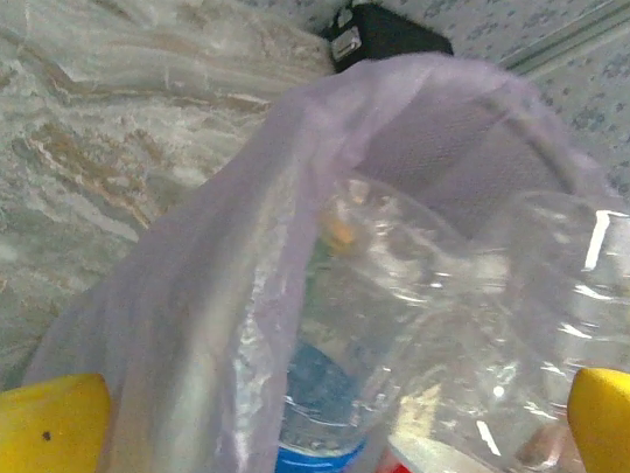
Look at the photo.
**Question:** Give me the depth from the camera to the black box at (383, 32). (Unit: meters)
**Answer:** 0.546 meters.

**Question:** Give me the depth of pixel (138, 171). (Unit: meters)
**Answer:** 0.368 meters.

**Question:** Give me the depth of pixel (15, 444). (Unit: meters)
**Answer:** 0.070 meters.

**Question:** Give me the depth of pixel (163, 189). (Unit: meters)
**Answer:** 0.378 meters.

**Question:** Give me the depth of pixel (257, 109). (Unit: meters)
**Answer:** 0.467 meters.

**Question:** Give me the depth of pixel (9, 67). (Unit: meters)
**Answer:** 0.324 meters.

